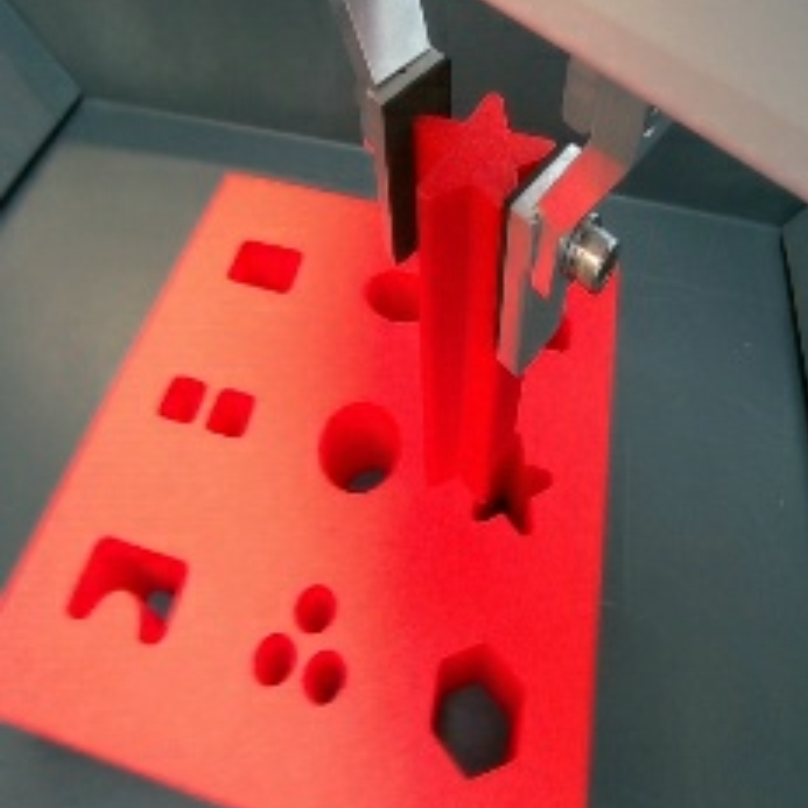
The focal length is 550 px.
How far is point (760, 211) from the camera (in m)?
0.374
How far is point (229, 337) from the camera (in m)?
0.271
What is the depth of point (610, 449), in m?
0.303
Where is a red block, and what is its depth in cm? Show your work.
Position in the image: (246, 585)
Opposite edges: (88, 431), (596, 613)
Span in the image = sqrt((596 - 88)^2 + (613 - 431)^2) = 540 px
Physical span: about 23.0 cm
Depth = focal length * physical span / span in the image = 550 * 23.0 / 540 = 23.4 cm
